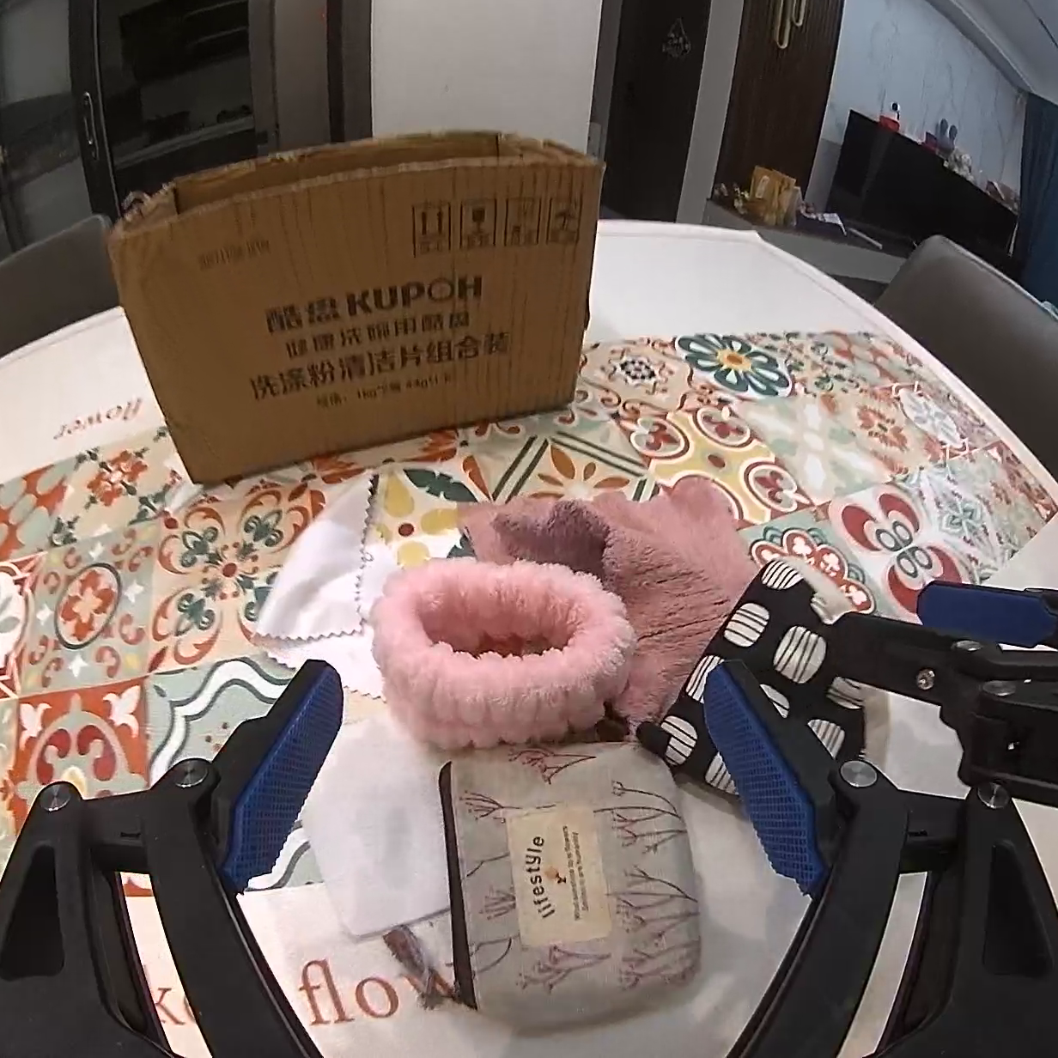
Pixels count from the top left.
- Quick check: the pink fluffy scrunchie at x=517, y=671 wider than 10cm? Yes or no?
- No
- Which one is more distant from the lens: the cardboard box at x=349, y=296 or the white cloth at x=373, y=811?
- The cardboard box is more distant.
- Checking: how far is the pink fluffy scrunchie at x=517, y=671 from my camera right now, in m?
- That's 0.15m.
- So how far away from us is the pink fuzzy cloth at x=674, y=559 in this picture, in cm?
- Roughly 20cm from the viewpoint.
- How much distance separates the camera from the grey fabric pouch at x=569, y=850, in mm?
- That's 144mm.
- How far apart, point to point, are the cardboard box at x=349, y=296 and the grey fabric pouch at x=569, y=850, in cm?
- ~24cm
